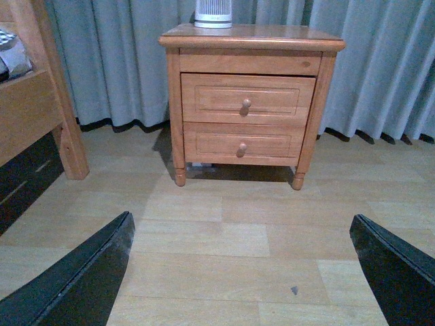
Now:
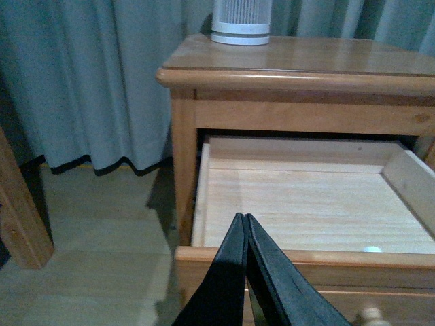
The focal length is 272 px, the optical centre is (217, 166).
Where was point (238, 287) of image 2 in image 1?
on the gripper
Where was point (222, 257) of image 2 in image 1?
on the gripper
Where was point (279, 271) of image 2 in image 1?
on the gripper
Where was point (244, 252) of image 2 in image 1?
on the gripper
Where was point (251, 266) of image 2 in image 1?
on the gripper
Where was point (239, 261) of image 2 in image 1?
on the gripper
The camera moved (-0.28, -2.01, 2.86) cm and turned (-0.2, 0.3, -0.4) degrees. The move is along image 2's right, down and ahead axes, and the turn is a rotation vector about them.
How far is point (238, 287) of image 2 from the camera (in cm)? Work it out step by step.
Match in image 1: it moves with the camera, so can't triangulate
Depth by eye ≈ 6.5 cm
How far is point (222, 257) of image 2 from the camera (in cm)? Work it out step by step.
Match in image 1: it moves with the camera, so can't triangulate
Depth by eye ≈ 7.5 cm
